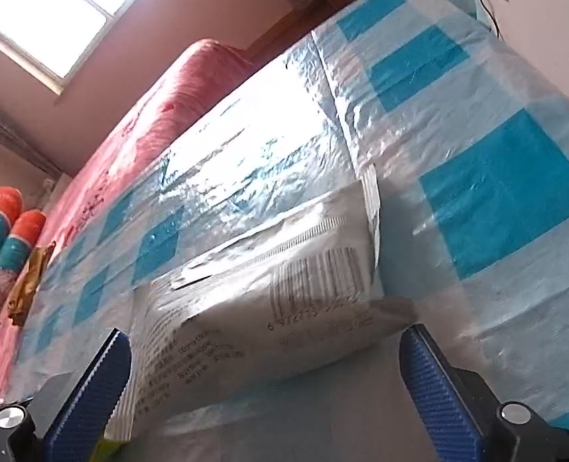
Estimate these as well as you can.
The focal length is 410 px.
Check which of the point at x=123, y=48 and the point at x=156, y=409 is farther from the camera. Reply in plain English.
Between the point at x=123, y=48 and the point at x=156, y=409, the one lying at greater depth is the point at x=123, y=48.

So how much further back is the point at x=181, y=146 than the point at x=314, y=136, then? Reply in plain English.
Along the viewing axis, the point at x=181, y=146 lies beyond the point at x=314, y=136 by 17.0 cm.

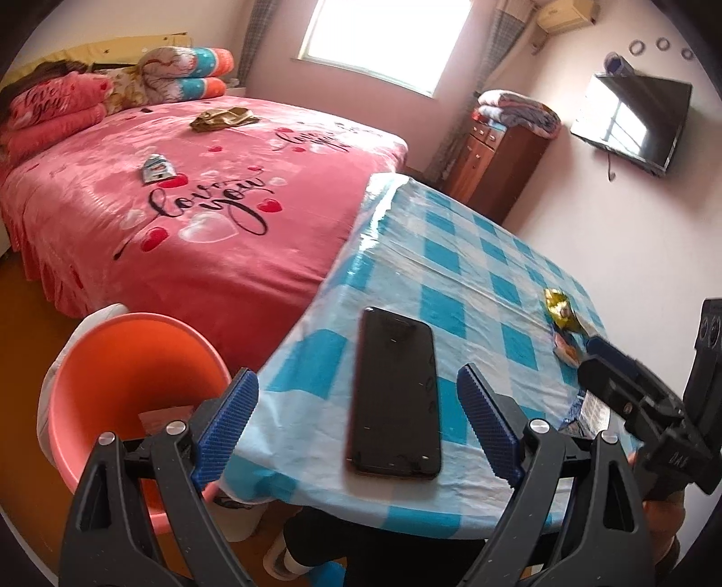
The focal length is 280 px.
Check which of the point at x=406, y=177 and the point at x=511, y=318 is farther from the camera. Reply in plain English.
Between the point at x=406, y=177 and the point at x=511, y=318, the one lying at greater depth is the point at x=406, y=177.

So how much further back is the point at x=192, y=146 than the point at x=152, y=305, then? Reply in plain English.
Along the viewing axis, the point at x=192, y=146 lies beyond the point at x=152, y=305 by 33.1 cm.

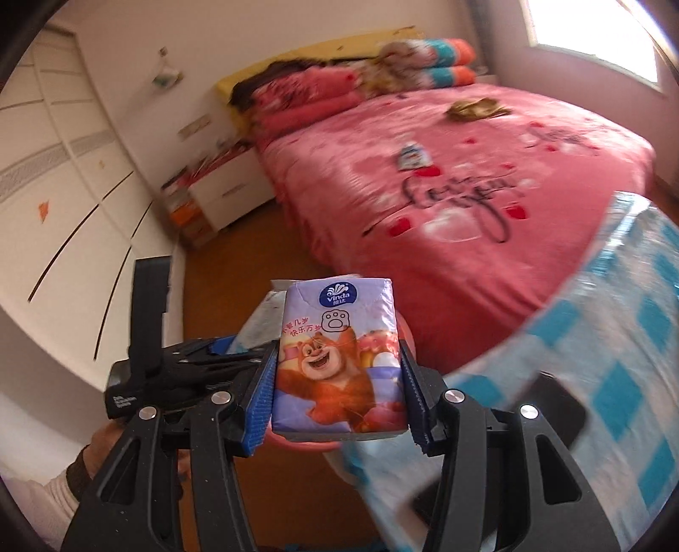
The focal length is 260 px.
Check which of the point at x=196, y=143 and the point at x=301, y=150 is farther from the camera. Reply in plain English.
Between the point at x=196, y=143 and the point at x=301, y=150, the one lying at greater depth is the point at x=196, y=143.

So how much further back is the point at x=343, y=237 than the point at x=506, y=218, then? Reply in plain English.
Along the viewing axis, the point at x=343, y=237 lies beyond the point at x=506, y=218 by 21.0 cm.

